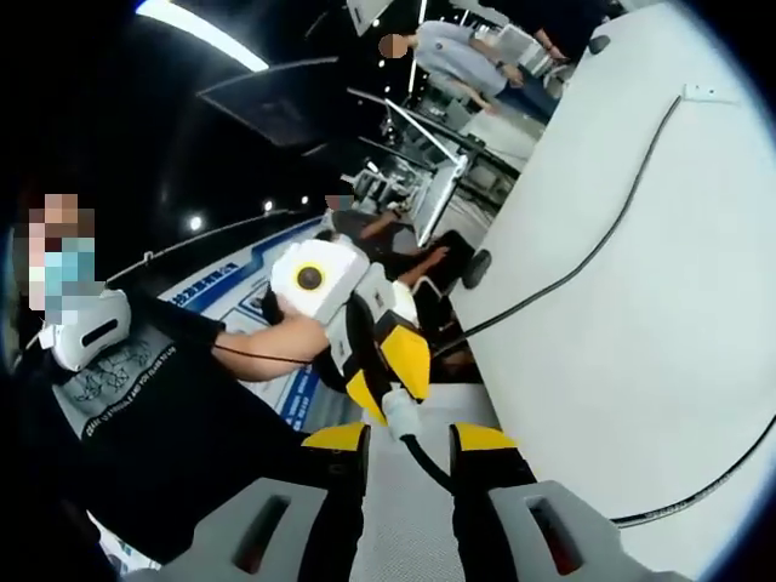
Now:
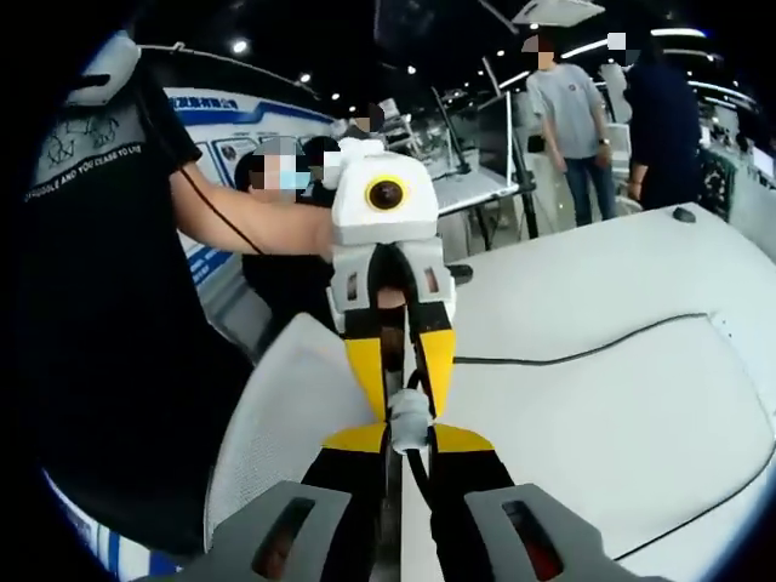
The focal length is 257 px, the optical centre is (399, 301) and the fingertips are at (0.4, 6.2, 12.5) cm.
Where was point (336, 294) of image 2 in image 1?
[335, 359]
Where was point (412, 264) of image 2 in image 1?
[366, 299]
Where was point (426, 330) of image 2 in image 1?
[383, 339]
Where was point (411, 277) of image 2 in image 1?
[367, 309]
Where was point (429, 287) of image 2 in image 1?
[379, 306]
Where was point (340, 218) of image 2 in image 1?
[306, 311]
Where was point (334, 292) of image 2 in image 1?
[335, 359]
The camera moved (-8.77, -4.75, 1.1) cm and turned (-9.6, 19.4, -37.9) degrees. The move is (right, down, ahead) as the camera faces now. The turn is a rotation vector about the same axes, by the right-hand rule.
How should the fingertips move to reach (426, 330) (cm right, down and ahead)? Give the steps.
Same point in image 1: (383, 339)
Lens distortion: small
Corrected for the turn = (383, 339) rotated by (9.6, -19.4, 37.9) degrees = (289, 251)
Disparity in x = 289 − 426 = -137 px
Pixels from centre = 289 − 399 = -110 px
Depth = (focal length × move right − pixels from centre × move ahead) / disparity = (257 × (-8.77) − (-110) × 1.1) / (-137) = (-2253.89 − (-121)) / (-137) = -2132.89 / (-137) = 15.6 cm
Right of the camera = (x − centre x) × depth / focal length = (426 − 399) × 15.6 / 257 = 1.6 cm
Down from the camera = (y − centre y) × depth / focal length = (330 − 301) × 15.6 / 257 = 1.8 cm
Offset = (right, down, depth) − fingertips = (1.6, 1.8, 15.6) − (0.4, 6.2, 12.5) = (1.2, -4.4, 3.1) cm
Between the fingers? no
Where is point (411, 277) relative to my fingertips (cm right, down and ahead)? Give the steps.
Same point in image 1: (367, 309)
Lens distortion: small
Corrected for the turn = (367, 309) rotated by (9.6, -19.4, 37.9) degrees = (293, 213)
Disparity in x = 293 − 411 = -118 px
Pixels from centre = 293 − 399 = -106 px
Depth = (focal length × move right − pixels from centre × move ahead) / disparity = (257 × (-8.77) − (-106) × 1.1) / (-118) = (-2253.89 − (-116.6)) / (-118) = -2137.29 / (-118) = 18.1 cm
Right of the camera = (x − centre x) × depth / focal length = (411 − 399) × 18.1 / 257 = 0.8 cm
Down from the camera = (y − centre y) × depth / focal length = (277 − 301) × 18.1 / 257 = -1.7 cm
Offset = (right, down, depth) − fingertips = (0.8, -1.7, 18.1) − (0.4, 6.2, 12.5) = (0.4, -7.9, 5.6) cm
Between the fingers? no
